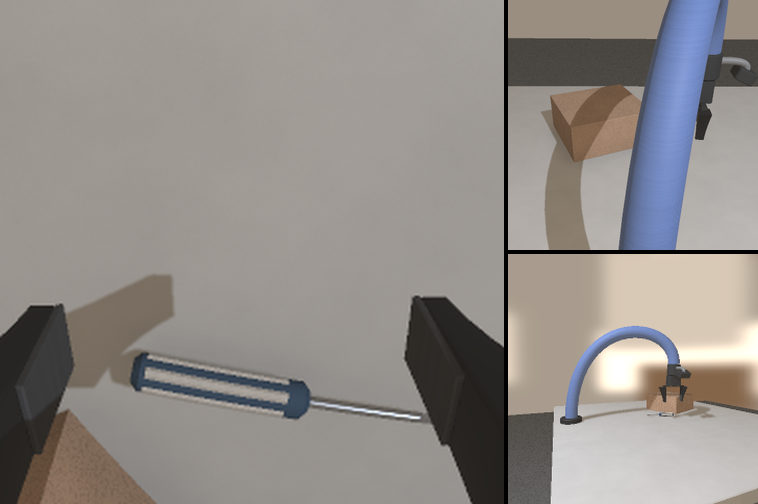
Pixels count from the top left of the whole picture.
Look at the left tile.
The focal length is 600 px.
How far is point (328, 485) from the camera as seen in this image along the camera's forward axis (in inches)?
10.44

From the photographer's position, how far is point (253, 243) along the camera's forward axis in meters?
0.211

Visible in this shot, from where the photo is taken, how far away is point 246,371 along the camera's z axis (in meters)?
0.226

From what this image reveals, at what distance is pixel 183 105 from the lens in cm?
18.9

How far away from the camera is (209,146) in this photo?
195 millimetres

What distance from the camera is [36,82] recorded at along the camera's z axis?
182mm

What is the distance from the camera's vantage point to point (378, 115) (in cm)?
19.3

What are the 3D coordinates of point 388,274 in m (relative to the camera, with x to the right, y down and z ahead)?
(0.050, 0.008, 0.219)

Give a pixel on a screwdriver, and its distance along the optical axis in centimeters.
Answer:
(243, 389), 22.0 centimeters

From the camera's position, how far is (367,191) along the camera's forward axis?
0.204 meters
